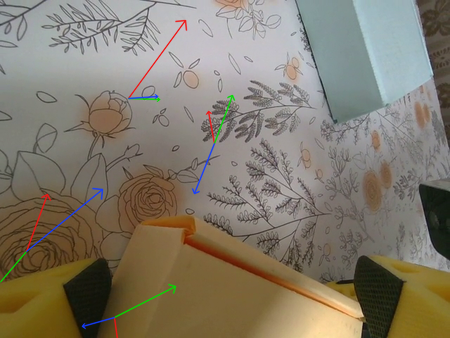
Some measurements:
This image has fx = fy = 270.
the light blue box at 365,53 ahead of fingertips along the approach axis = 0.14 m.
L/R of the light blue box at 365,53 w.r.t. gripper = Right.
